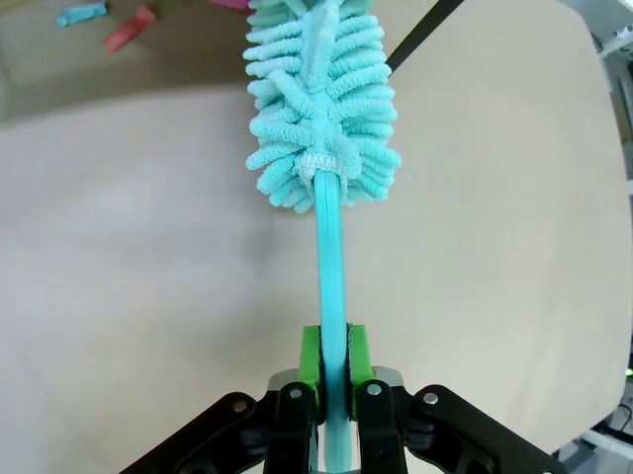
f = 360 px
- lens-to-teal chenille duster at (321, 110) distance (inches): 5.0
- measured depth of the spot at (391, 448) (inches): 3.1
- the spot at (288, 347) camera depth (inches): 10.1
- distance from the spot at (540, 79) to the teal chenille duster at (321, 110) (inches): 13.7
- the spot at (50, 130)/the spot at (310, 158) closer to camera: spot at (310, 158)
- the spot at (513, 306) camera depth (inches): 12.0
- the spot at (119, 228) depth (from camera) (inches): 9.0
- depth to the spot at (540, 79) (inches): 12.8
